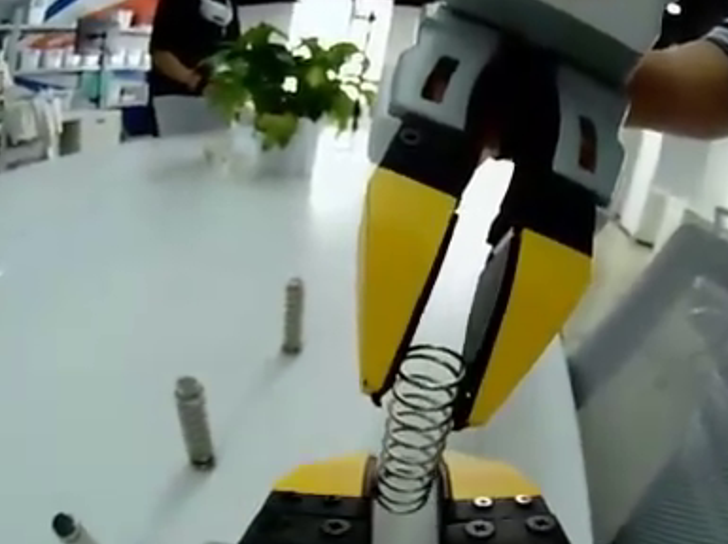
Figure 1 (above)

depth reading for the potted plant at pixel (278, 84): 0.742 m
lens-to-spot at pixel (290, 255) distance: 0.456 m
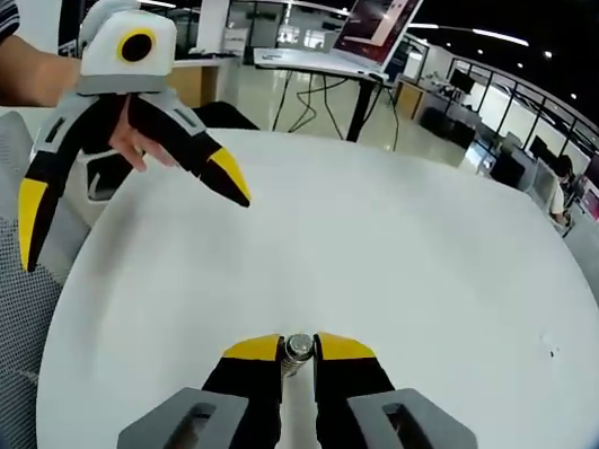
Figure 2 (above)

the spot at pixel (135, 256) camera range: 0.182 m
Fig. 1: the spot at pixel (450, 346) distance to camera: 0.326 m
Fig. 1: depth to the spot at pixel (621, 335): 0.286 m
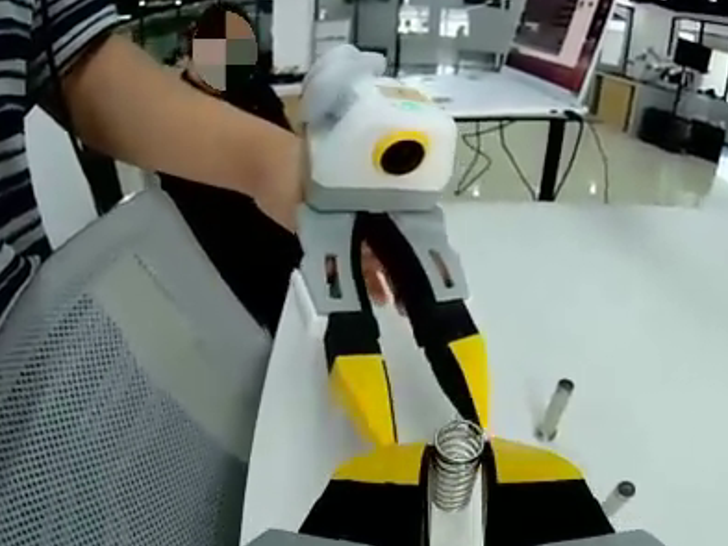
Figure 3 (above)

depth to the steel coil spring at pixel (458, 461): 0.109 m
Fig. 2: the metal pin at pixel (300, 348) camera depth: 0.110 m
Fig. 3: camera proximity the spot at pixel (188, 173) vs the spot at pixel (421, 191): The spot at pixel (421, 191)
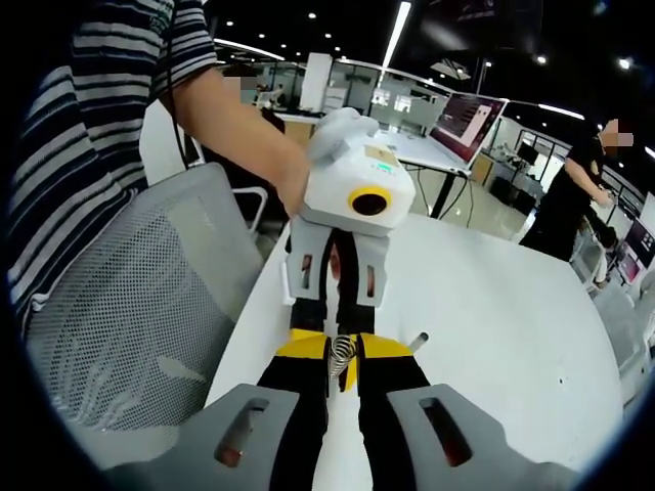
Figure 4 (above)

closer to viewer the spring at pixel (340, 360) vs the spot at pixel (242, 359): The spring at pixel (340, 360)
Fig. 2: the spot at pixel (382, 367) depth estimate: 0.150 m
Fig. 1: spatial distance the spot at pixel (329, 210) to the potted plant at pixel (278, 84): 0.326 m
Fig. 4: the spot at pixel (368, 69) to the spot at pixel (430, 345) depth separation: 3.607 m
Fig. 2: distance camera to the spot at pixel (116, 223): 0.205 m
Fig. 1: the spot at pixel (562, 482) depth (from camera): 0.198 m
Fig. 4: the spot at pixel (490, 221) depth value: 2.714 m
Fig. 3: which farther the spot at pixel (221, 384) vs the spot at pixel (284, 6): The spot at pixel (284, 6)
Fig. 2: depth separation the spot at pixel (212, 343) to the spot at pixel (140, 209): 0.083 m
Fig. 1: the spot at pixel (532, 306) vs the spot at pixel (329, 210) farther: The spot at pixel (329, 210)
